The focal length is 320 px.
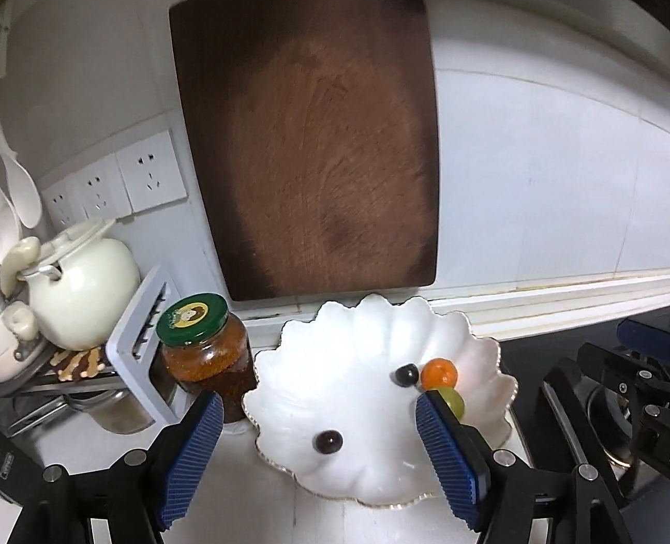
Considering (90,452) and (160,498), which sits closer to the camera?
(160,498)

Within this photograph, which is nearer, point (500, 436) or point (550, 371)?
point (500, 436)

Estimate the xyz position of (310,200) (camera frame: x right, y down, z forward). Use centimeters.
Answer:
(-2.6, -7.9, 34.3)

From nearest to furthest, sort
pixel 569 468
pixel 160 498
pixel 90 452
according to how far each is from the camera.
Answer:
pixel 160 498, pixel 569 468, pixel 90 452

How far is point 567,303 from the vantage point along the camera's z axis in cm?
44.4

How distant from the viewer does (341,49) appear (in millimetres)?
263

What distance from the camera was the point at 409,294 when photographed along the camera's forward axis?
0.441 metres

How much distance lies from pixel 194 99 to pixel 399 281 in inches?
12.60

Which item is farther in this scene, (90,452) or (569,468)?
(90,452)

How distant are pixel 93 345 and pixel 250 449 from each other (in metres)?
0.225

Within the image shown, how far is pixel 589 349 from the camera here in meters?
0.122

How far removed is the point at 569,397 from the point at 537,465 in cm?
8.4

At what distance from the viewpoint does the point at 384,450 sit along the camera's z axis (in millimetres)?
293

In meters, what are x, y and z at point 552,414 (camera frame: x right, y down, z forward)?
(0.268, 0.161, 0.290)

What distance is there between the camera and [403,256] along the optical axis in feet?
1.233

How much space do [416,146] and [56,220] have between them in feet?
1.674

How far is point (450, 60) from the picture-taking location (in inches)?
11.32

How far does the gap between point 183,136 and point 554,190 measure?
48.7cm

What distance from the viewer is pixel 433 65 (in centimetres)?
27.0

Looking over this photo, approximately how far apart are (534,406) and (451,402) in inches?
5.24

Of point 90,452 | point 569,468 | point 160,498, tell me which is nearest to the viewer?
point 160,498

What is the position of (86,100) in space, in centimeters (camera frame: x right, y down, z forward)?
(-31.4, -23.9, 27.4)

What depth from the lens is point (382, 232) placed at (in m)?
0.362
